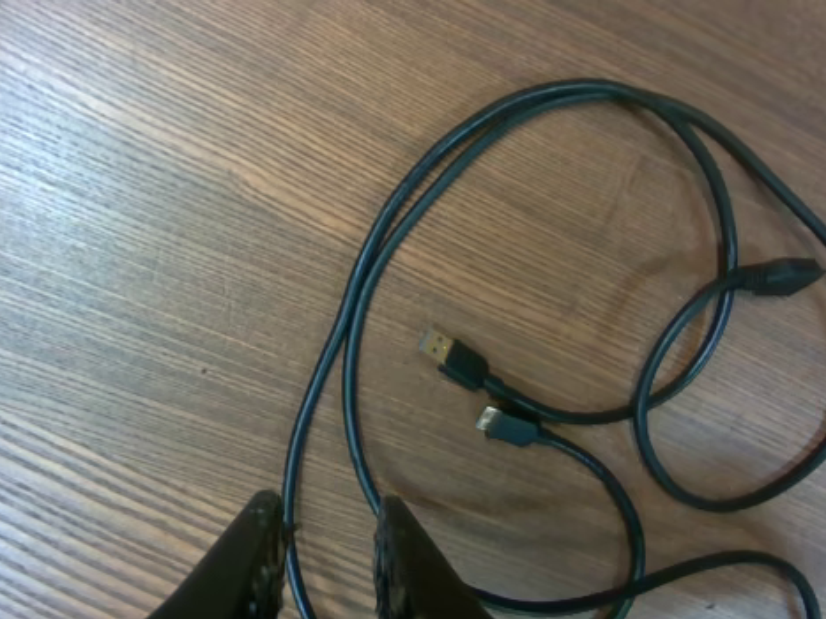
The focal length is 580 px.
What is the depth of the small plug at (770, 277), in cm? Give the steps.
Physical size ≈ 3.9 cm
Endpoints: (740, 277), (821, 277)
Size in pixels = 821 - 740 = 81 px
Distance from the camera = focal length × physical size / size in pixels = 580 × 3.9 / 81 = 27.9 cm
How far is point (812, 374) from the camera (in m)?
0.283
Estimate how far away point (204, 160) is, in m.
0.239
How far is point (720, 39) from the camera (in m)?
0.274
